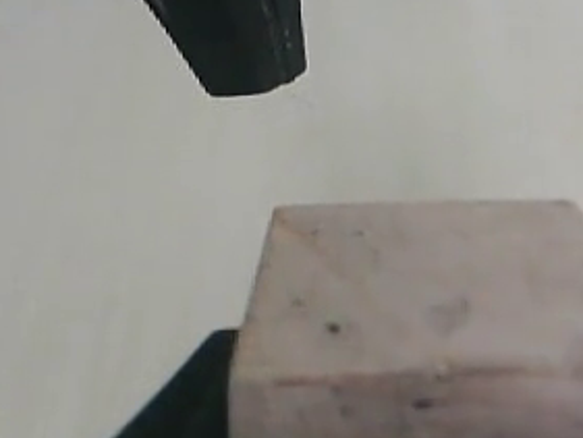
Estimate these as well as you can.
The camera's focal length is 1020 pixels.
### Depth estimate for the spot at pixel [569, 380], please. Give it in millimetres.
approx. 86 mm

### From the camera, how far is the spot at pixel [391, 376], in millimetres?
approx. 87 mm

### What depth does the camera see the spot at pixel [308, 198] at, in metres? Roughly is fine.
approx. 0.49 m

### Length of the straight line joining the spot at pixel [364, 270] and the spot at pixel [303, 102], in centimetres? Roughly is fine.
approx. 46 cm

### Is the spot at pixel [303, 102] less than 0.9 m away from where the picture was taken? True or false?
true

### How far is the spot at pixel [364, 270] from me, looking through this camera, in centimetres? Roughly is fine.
approx. 10 cm

